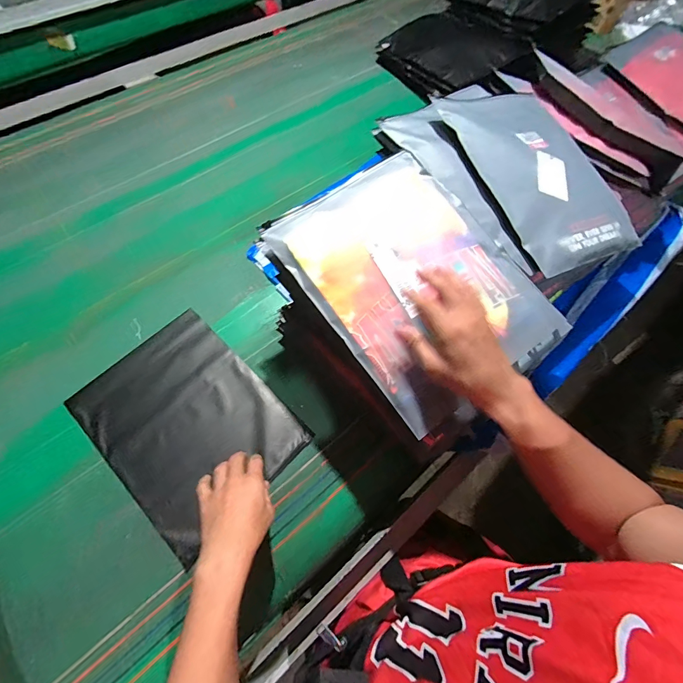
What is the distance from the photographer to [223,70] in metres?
1.091

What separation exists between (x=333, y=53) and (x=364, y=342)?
1.067m

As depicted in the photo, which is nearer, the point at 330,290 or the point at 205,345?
the point at 330,290

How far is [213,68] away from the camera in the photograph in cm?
112.1

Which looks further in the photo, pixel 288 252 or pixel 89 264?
pixel 89 264

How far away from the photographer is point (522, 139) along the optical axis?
0.566 m

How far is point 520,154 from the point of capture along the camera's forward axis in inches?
21.52

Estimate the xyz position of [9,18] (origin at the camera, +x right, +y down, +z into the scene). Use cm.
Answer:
(-110.0, -107.0, 121.0)

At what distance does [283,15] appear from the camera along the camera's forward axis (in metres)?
1.149

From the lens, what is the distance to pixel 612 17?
1.105 m

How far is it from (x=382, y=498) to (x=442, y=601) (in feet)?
0.685

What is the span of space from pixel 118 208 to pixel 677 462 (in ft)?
6.957

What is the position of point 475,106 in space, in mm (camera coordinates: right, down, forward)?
(221, -385, 592)

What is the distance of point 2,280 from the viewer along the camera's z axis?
2.536ft

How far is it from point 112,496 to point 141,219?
25.71 inches

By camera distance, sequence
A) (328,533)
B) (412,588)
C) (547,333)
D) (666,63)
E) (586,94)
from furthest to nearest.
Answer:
(666,63)
(586,94)
(328,533)
(547,333)
(412,588)

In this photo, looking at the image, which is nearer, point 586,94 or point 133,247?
point 586,94

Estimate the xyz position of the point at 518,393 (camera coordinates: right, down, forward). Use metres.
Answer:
(0.179, 0.052, 0.372)

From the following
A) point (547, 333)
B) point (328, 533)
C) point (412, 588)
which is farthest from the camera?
point (328, 533)

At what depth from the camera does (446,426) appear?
460 mm

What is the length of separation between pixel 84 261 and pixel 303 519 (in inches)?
29.67

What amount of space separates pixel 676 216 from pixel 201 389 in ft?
3.459

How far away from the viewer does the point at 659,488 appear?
1280mm
